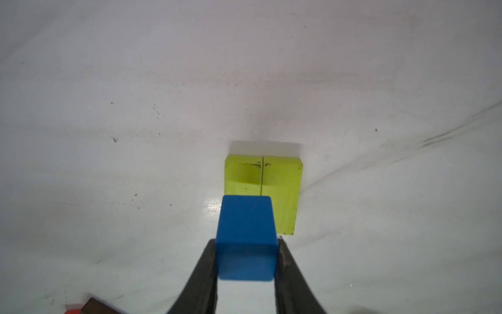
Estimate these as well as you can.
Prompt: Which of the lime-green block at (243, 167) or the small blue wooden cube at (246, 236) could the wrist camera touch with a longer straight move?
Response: the lime-green block

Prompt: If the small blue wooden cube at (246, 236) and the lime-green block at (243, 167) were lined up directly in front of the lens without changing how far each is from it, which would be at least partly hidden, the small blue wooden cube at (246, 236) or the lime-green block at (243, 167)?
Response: the lime-green block

